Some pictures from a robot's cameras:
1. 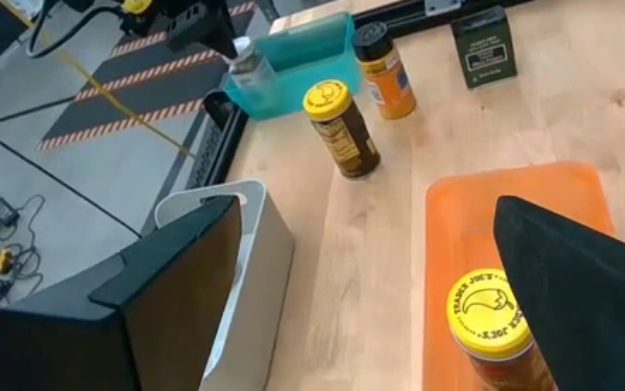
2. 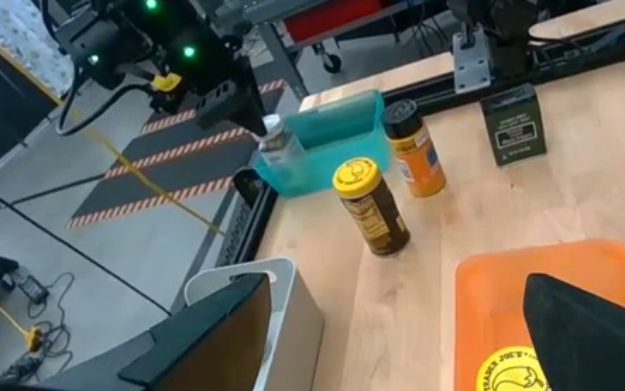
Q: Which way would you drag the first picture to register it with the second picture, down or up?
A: down
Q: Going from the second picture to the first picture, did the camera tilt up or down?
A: down
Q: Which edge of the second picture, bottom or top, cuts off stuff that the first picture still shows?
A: bottom
